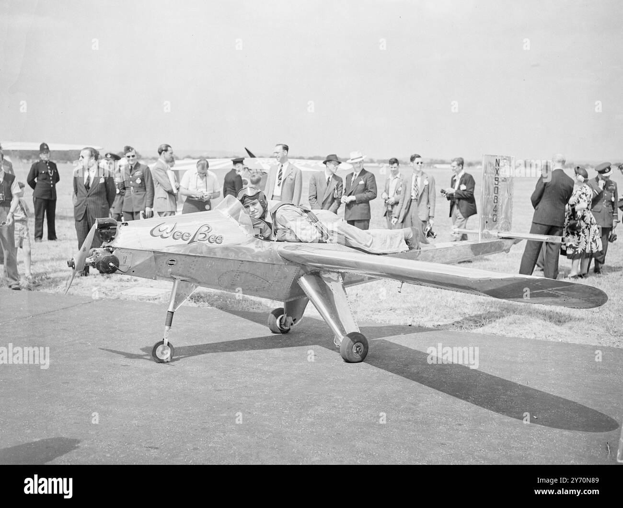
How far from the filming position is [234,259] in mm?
6250

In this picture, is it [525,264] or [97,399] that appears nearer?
[97,399]

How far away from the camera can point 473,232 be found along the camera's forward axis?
28.0ft

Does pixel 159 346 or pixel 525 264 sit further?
pixel 525 264

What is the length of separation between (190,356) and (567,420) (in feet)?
12.4

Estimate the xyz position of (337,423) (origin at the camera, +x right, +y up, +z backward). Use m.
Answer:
(0.20, -1.34, -4.71)

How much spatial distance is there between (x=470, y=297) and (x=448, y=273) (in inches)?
204

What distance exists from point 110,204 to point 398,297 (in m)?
5.70

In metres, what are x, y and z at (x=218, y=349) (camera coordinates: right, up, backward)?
(-1.07, -1.09, -6.80)

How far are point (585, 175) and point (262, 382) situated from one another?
904cm

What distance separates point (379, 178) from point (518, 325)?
4559 cm

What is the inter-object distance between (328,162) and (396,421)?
25.4 feet

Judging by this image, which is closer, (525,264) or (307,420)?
(307,420)

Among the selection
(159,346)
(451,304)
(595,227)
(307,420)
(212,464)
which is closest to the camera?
(212,464)

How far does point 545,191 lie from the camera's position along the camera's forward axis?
33.1 ft

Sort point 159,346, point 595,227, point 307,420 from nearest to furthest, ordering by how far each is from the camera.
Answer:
point 307,420 → point 159,346 → point 595,227

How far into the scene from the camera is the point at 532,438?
14.6ft

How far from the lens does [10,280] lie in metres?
9.84

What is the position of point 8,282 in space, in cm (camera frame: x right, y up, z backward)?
(-501, -47, -985)

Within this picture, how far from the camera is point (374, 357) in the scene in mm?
6625

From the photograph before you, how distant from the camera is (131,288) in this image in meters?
10.1

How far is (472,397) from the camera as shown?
539cm

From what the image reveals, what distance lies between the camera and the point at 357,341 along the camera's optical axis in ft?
20.7
